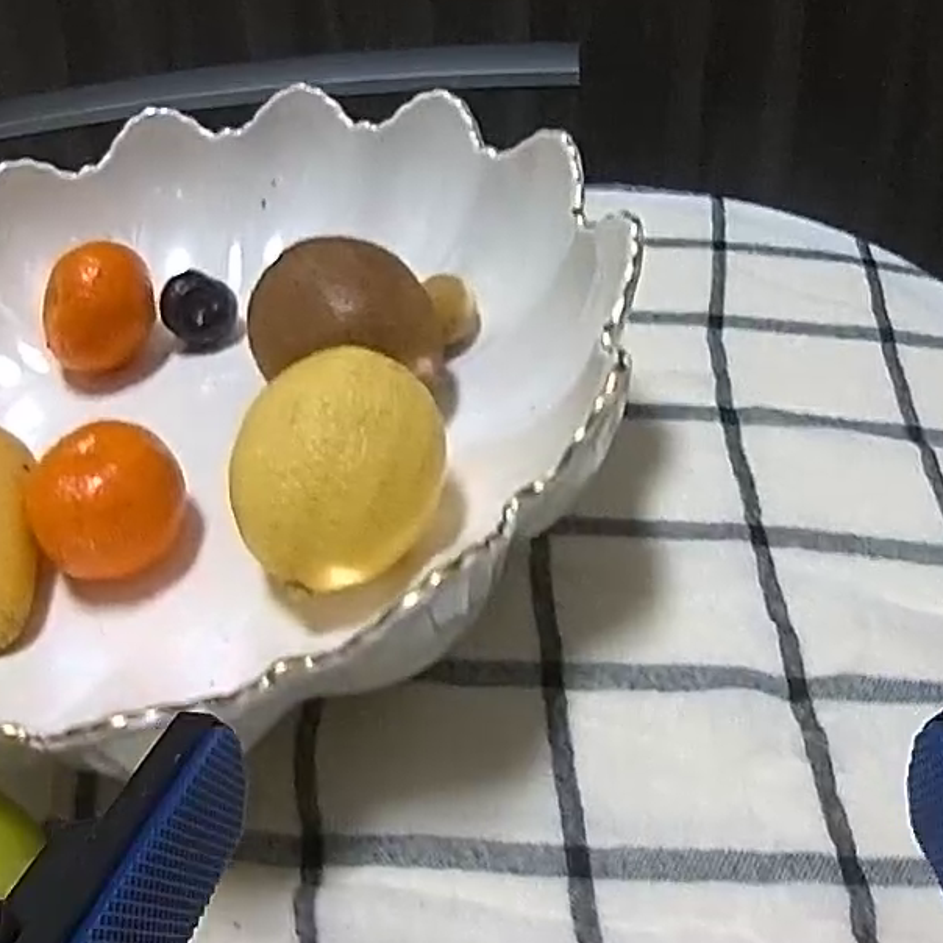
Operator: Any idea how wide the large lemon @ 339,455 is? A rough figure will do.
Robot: roughly 5 cm
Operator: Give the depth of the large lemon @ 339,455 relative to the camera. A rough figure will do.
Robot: Maybe 22 cm.
